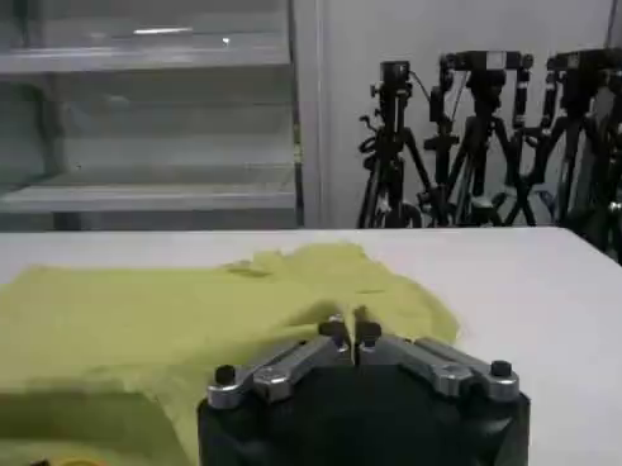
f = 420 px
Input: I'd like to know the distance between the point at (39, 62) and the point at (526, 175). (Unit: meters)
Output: The distance is about 1.410m.
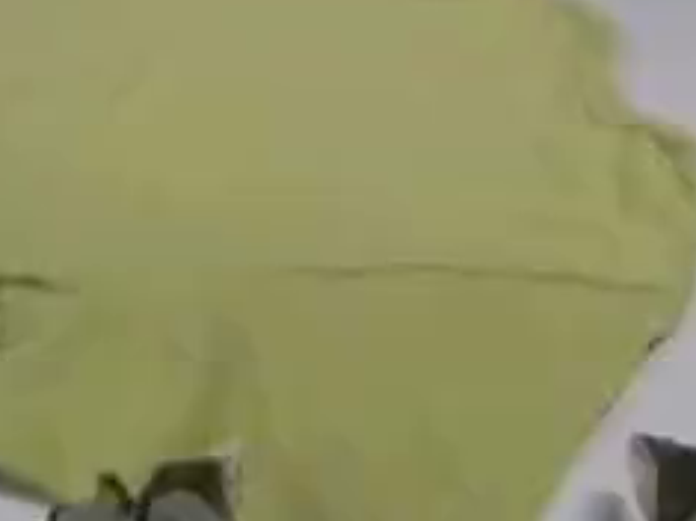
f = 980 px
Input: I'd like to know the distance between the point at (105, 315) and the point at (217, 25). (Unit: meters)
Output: The distance is about 0.250m.
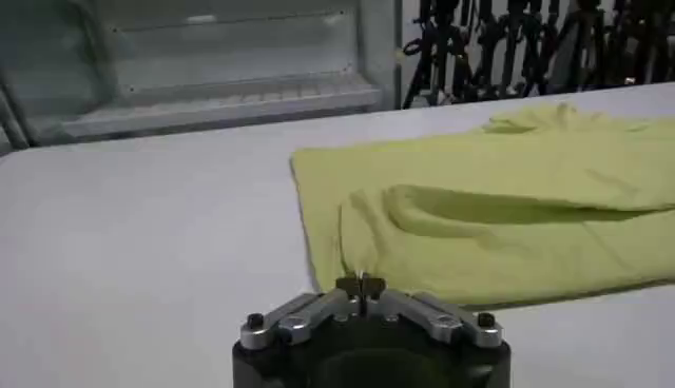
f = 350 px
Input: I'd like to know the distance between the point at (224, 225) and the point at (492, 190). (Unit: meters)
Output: The distance is about 0.254m.
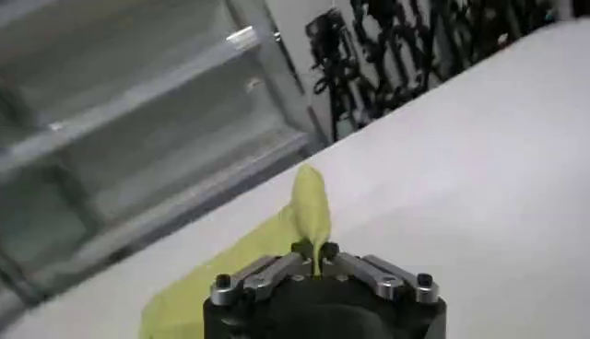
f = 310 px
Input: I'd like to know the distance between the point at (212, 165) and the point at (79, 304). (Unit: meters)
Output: The distance is about 0.820m.
